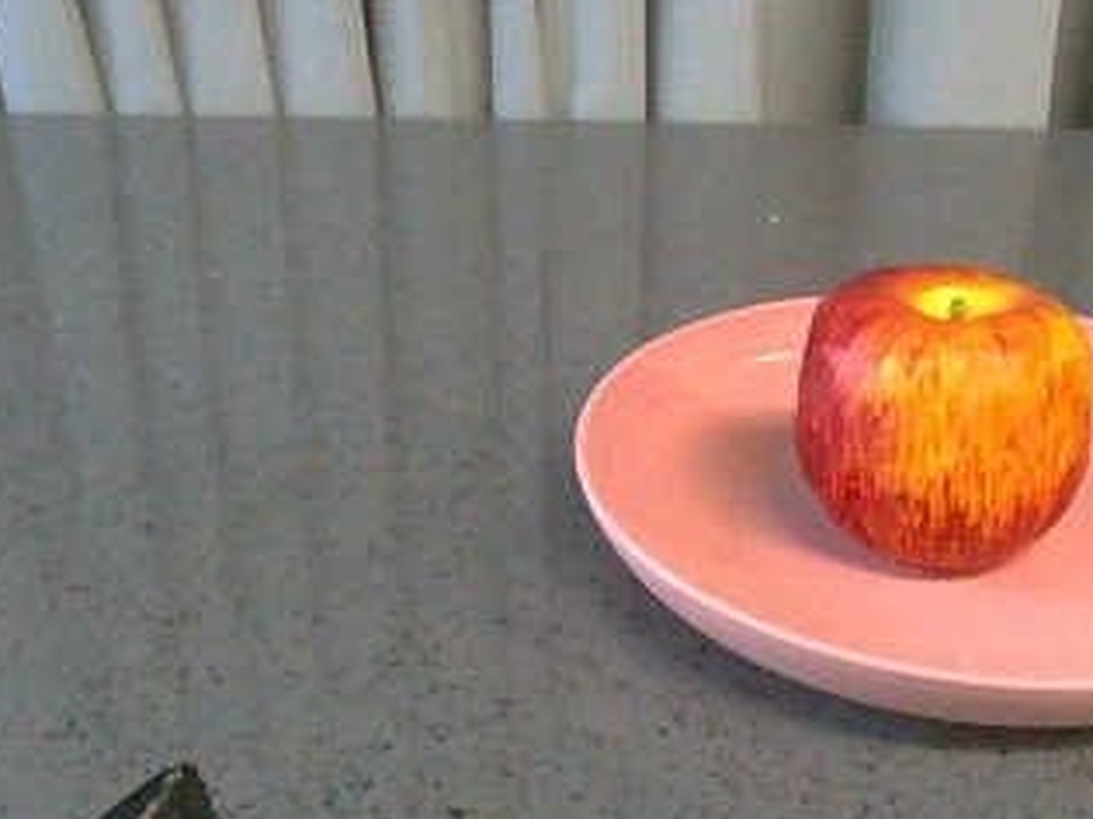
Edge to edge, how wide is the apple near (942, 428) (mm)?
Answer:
66 millimetres
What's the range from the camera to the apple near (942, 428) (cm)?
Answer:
30.1 centimetres
